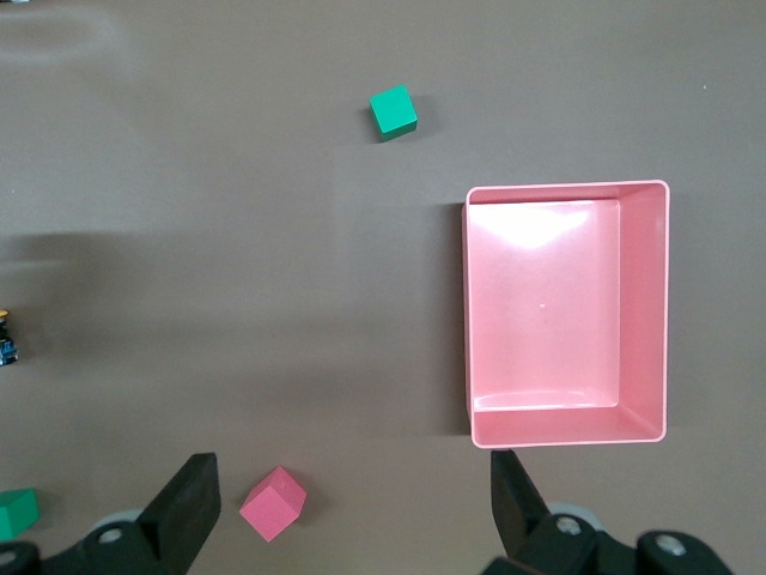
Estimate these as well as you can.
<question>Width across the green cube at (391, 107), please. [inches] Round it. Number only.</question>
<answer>2</answer>
